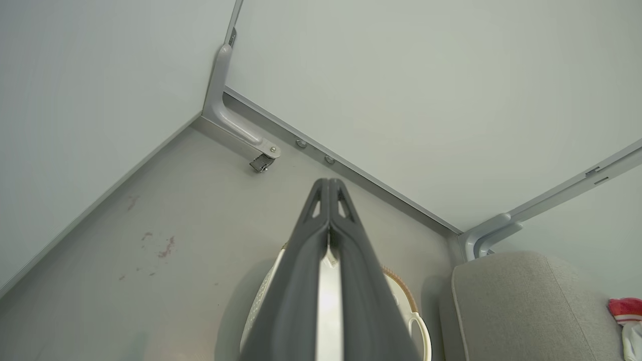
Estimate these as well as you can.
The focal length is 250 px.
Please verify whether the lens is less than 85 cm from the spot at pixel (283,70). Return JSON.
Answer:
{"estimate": true}
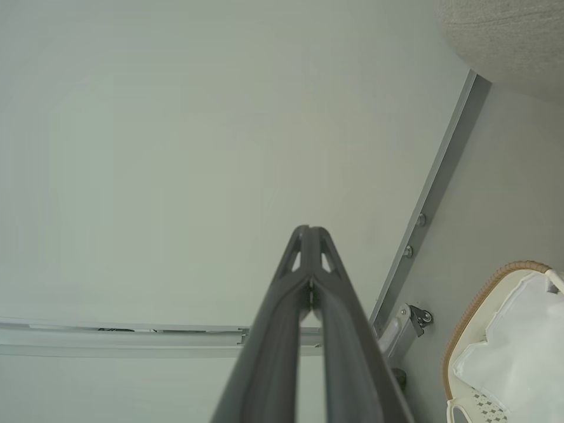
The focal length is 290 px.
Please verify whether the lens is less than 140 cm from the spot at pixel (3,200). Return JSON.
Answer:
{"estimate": true}
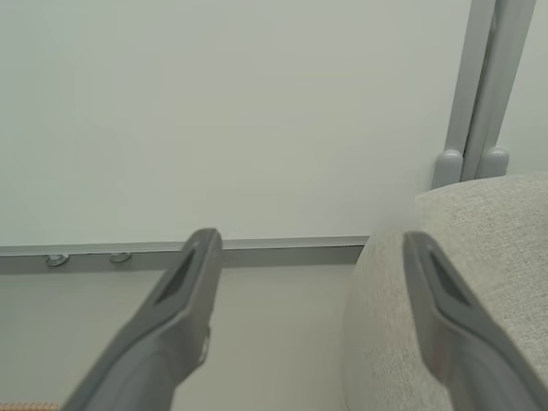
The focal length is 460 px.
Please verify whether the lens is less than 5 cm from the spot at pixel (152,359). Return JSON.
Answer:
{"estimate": false}
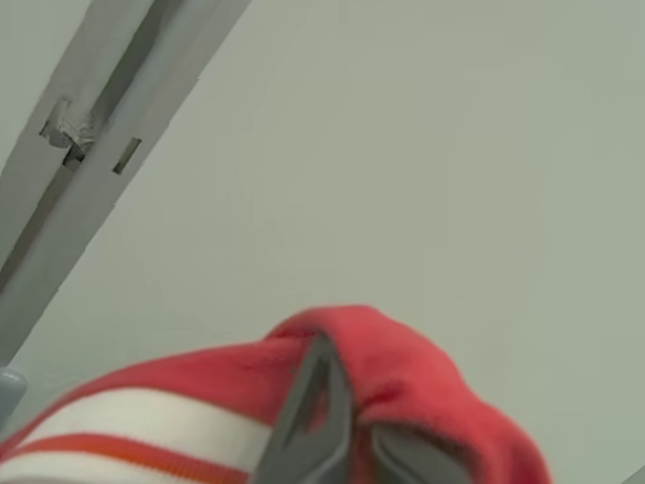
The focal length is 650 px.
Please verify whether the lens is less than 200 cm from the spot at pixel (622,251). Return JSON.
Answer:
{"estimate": true}
